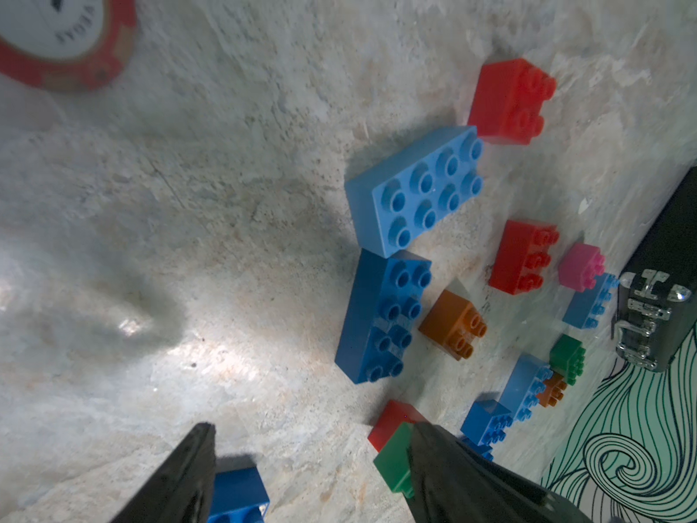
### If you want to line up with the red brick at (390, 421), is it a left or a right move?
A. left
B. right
B

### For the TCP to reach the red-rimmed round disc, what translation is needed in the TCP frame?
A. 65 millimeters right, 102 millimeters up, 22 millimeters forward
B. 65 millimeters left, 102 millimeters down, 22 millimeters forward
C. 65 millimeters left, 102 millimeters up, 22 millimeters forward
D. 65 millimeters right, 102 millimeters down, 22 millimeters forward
C

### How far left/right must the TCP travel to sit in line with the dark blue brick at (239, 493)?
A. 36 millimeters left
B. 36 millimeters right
A

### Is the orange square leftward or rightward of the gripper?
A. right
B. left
A

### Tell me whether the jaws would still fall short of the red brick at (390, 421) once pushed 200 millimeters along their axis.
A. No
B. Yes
A

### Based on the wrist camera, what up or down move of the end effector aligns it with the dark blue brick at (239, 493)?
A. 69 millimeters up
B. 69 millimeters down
B

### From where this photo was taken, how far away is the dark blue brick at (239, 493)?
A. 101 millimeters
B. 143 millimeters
B

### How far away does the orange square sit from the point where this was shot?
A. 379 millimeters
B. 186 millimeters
B

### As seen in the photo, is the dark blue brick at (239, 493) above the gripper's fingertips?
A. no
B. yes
A

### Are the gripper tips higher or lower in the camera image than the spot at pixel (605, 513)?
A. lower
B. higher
B

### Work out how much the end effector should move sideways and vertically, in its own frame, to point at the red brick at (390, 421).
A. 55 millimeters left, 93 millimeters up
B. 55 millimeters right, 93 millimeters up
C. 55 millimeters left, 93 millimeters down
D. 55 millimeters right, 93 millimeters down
D

